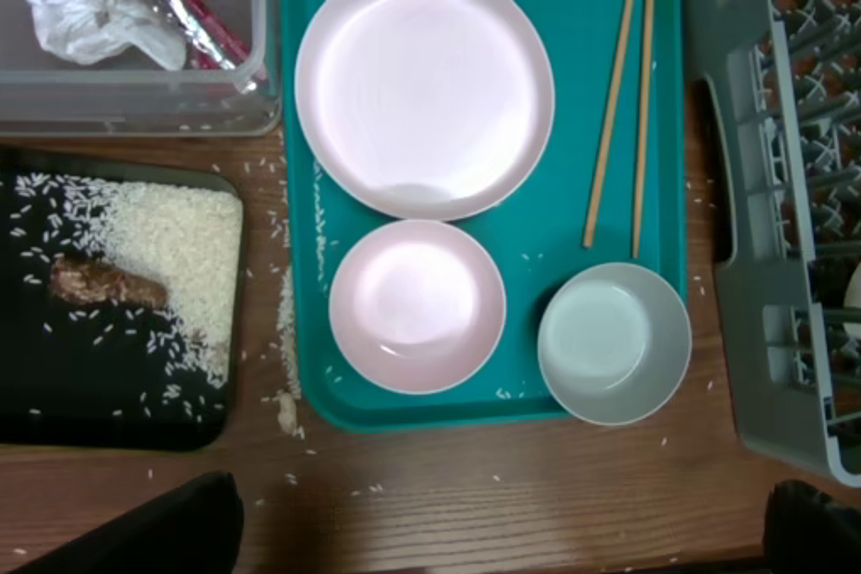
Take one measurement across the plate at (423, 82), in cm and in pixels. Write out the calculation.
Actual span ≈ 18.3 cm
Edge pixels: (298, 110), (553, 110)
Apparent span = 553 − 298 = 255 px
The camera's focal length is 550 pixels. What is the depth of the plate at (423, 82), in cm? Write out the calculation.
Depth = focal length × actual span / apparent span = 550 × 18.3 / 255 = 39.5 cm
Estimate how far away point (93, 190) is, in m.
0.376
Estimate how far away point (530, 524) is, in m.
0.448
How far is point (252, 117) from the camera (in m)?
0.386
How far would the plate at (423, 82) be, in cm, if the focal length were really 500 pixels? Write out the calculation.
Depth = focal length × actual span / apparent span = 500 × 18.3 / 255 = 35.9 cm
